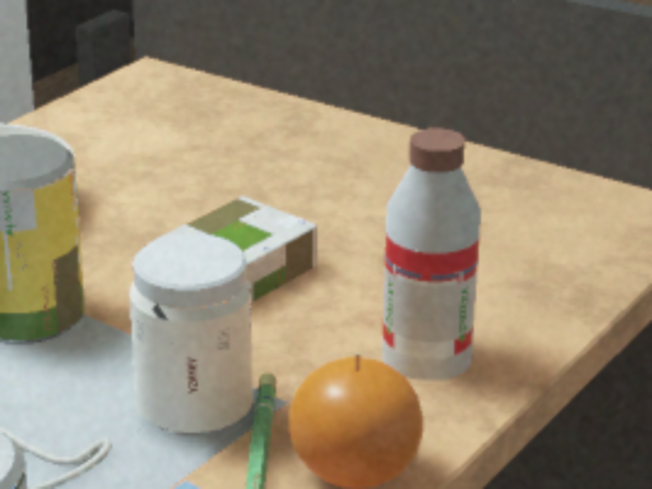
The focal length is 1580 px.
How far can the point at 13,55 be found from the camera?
2.517 m

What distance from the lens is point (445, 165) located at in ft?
2.865

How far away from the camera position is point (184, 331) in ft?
2.731

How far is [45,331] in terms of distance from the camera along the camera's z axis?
3.108 feet

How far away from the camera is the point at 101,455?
0.845 m
